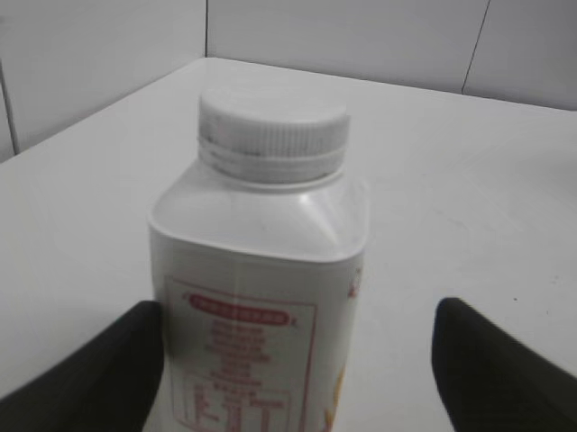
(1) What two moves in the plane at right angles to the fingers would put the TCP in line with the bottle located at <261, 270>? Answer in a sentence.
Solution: It needs 0.9 centimeters left and 2.5 centimeters up.
